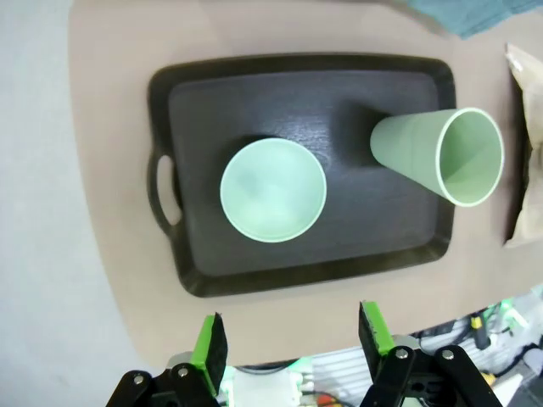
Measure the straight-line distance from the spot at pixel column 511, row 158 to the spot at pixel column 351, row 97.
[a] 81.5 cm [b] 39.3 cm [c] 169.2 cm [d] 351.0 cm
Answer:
b
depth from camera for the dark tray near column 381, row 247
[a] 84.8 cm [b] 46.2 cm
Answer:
b
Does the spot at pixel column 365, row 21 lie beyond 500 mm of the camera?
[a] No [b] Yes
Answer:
a
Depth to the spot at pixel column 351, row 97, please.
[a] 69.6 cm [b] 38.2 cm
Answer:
b
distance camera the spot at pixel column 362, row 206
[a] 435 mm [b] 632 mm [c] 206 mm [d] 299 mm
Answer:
a
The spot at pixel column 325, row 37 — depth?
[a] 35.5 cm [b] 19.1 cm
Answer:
a
